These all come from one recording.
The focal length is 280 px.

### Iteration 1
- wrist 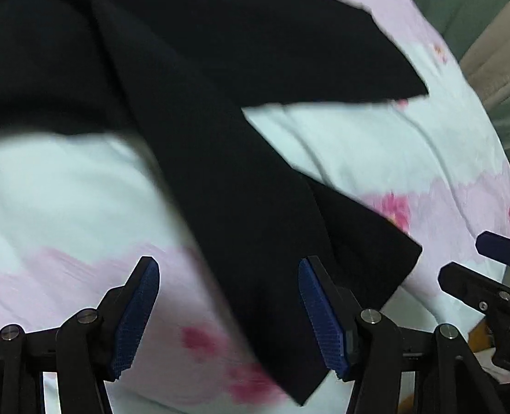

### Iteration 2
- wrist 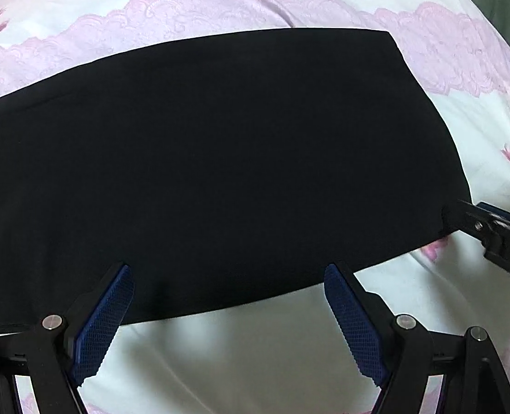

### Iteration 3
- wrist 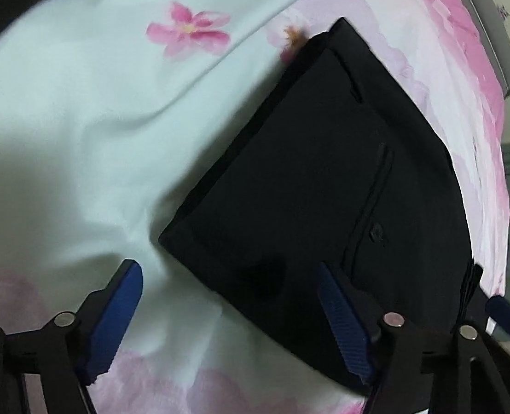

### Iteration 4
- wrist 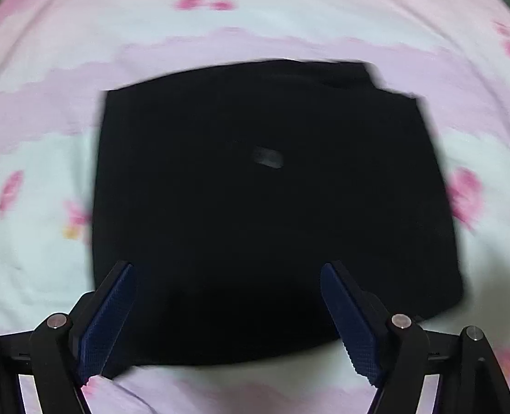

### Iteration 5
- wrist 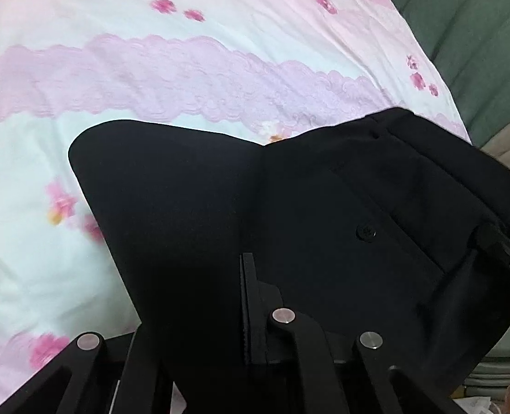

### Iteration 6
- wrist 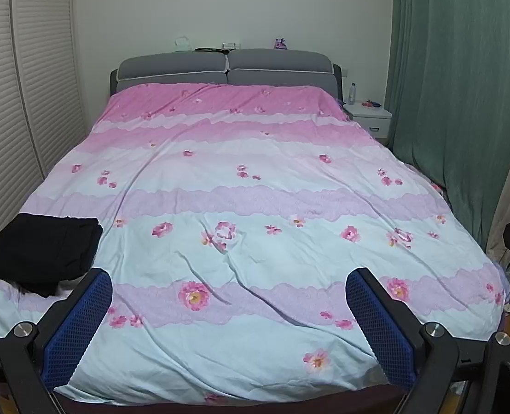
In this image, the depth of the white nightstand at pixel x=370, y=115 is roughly two hundred thirty-one centimetres.
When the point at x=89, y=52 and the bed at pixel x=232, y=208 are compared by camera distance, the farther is the point at x=89, y=52.
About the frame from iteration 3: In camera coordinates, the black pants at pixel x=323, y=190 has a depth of seventeen centimetres.
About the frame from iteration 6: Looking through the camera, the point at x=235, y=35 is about two hundred seven centimetres away.
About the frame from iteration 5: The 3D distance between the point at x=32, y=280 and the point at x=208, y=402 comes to twenty-six centimetres.
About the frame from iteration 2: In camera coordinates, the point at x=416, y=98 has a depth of twenty centimetres.
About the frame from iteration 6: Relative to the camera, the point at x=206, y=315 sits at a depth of sixty-two centimetres.
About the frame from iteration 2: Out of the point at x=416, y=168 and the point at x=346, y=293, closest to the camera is the point at x=346, y=293.
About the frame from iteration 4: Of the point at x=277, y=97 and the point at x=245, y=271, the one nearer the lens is the point at x=245, y=271.
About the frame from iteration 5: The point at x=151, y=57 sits thirty-two centimetres from the camera.
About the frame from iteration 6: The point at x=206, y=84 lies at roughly one hundred seventy-six centimetres from the camera.
